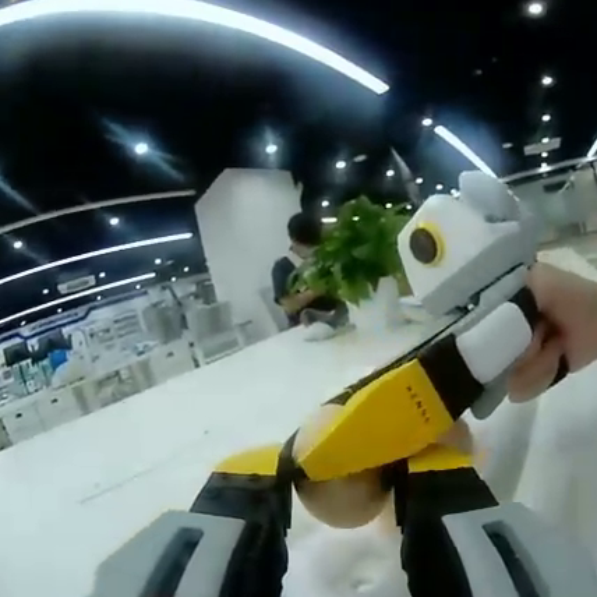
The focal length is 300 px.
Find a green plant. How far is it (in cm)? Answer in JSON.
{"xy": [359, 253], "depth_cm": 66.6}
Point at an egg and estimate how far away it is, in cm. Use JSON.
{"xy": [345, 497], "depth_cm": 8.9}
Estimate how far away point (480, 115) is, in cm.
337.9
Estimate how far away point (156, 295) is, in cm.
448.0
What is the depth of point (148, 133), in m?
2.26
